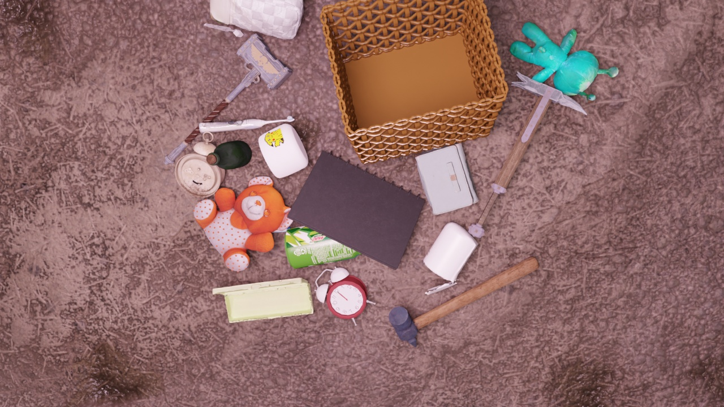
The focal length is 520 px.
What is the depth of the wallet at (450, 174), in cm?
103.2
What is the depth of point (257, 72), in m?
1.019
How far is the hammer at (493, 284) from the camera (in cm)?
105.9
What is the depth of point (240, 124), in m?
1.013
